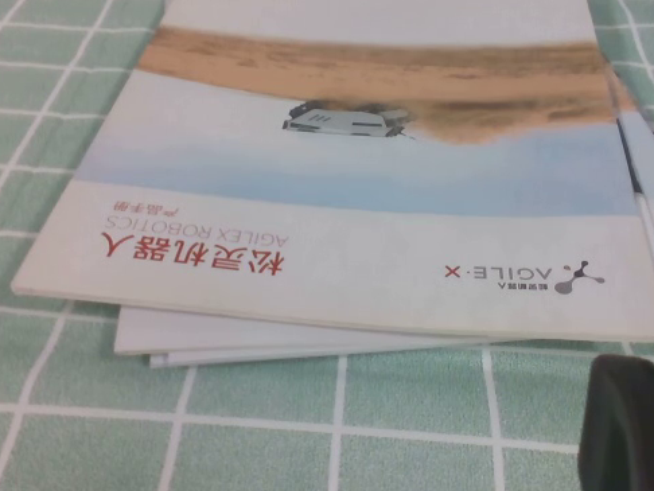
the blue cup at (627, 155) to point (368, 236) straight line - Can't see any blue cup
range point (159, 336) to point (45, 314) - 5.1 cm
top booklet position in the image - (374, 140)
point (478, 455) camera depth - 25.2 cm
